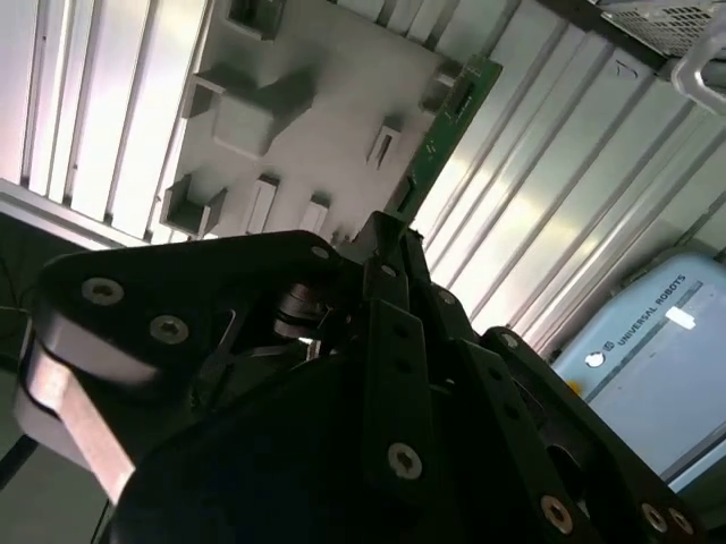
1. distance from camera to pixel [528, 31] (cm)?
About 32.6cm
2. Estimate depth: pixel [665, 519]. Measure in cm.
About 8.0cm
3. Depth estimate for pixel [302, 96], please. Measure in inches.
About 12.9in
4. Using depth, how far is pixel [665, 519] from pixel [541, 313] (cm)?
About 38.3cm
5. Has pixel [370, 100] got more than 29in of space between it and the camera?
No
